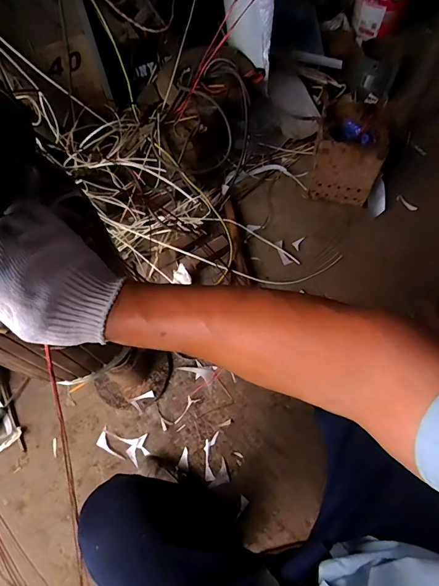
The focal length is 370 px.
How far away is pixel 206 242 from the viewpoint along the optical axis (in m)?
1.117

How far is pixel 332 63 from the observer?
4.835 feet

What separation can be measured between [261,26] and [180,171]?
493 millimetres

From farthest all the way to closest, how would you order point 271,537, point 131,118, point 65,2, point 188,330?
point 131,118, point 65,2, point 271,537, point 188,330

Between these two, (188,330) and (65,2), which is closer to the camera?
(188,330)

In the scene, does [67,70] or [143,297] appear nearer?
[143,297]

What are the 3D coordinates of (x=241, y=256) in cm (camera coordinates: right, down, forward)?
(6.5, -10.8, 108.6)

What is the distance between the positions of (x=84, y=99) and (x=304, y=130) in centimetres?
73.8

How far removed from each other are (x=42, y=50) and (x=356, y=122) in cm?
93.1

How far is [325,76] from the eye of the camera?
1406 millimetres

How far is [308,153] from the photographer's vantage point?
1.248m

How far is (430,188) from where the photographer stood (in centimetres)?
110.6

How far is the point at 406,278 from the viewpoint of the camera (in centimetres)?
100.6

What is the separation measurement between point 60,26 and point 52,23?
0.074ft

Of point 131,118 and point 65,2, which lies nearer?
point 65,2

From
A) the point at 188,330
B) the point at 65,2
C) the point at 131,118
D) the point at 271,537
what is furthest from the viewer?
the point at 131,118

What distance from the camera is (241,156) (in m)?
1.236

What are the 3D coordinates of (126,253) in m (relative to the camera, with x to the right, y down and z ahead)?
(-0.283, -0.120, 1.114)

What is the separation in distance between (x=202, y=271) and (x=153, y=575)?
795 millimetres

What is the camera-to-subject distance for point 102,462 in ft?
2.928

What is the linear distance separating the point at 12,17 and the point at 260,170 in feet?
2.638

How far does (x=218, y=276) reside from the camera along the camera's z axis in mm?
1105

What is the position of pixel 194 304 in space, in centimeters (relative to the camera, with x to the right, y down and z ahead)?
(-2.1, 1.0, 31.6)
